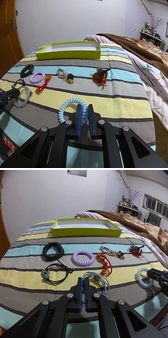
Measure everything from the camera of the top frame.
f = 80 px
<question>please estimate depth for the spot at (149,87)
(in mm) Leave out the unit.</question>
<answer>308</answer>
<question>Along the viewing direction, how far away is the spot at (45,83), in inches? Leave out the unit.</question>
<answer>7.2</answer>
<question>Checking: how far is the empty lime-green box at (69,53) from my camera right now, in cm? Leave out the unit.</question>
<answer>27.2</answer>
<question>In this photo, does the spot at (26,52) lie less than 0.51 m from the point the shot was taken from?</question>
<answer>nope</answer>
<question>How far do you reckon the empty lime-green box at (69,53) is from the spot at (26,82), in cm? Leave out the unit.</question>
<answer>17.8</answer>
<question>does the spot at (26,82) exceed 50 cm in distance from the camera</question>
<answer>nope</answer>
